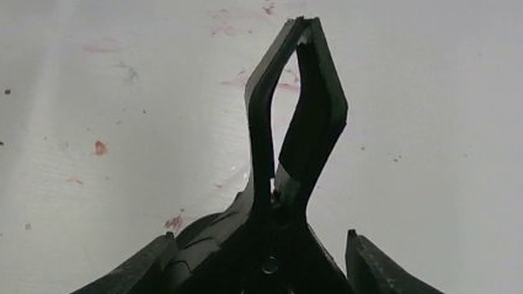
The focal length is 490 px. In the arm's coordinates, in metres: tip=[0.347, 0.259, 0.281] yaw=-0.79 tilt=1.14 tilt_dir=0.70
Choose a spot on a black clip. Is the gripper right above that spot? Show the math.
Black clip: pixel (260, 255)
Spot straight below the gripper: (261, 248)
Offset right in the picture ≈ -0.006 m
Offset up in the picture ≈ -0.006 m
Picture right, in the arm's axes = (cos(yaw), sin(yaw)) = (cos(-0.79), sin(-0.79)) = (0.704, -0.710)
Picture up, in the arm's axes = (-sin(yaw), cos(yaw)) = (0.710, 0.704)
Move = offset right * picture right + offset up * picture up = -0.006 * (0.704, -0.710) + (-0.006) * (0.710, 0.704) = (-0.008, 0.000) m
Target = tip + move = (0.347, 0.259) + (-0.008, 0.000) = (0.339, 0.259) m
Distance to move = sqrt((-0.008)^2 + 0.000^2) = 0.008 m
Lined up (within 0.02 m)? 0.008 < 0.02, so yes
